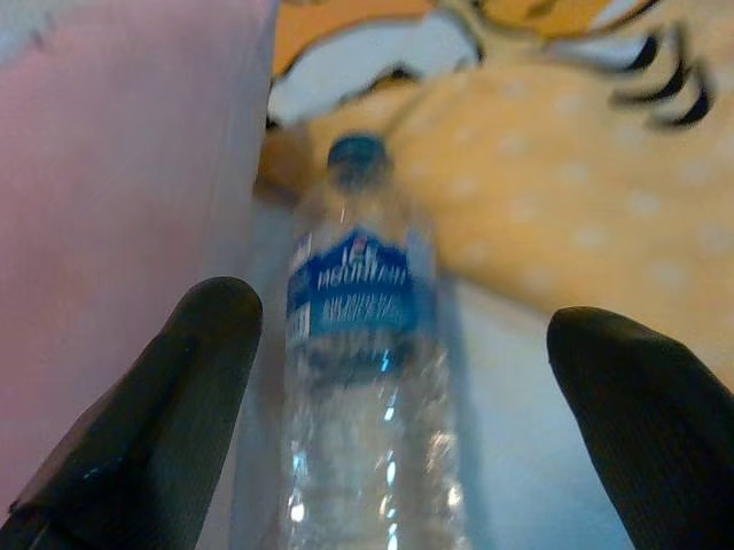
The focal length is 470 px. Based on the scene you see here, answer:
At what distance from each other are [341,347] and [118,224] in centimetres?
7.8

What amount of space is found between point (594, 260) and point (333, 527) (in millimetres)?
132

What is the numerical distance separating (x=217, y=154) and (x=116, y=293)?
0.218 feet

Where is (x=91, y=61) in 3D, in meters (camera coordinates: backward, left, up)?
(-0.157, 0.096, 0.074)

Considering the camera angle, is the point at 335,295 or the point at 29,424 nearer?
the point at 29,424

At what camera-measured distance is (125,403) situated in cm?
6.1

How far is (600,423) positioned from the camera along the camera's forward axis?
82 millimetres

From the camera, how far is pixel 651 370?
7.0 centimetres

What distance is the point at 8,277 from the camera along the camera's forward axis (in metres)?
0.110

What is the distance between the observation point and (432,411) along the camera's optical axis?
169 mm

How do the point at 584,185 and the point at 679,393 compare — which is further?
the point at 584,185

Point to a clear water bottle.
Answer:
(364,390)

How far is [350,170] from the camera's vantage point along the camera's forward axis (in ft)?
0.701

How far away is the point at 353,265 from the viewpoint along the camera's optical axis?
0.168 meters

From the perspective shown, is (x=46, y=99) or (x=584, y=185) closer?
(x=46, y=99)

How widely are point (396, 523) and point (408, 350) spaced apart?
0.194 feet

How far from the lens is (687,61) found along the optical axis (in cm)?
18.9

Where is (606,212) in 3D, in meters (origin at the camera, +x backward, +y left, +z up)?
(-0.176, -0.088, 0.025)
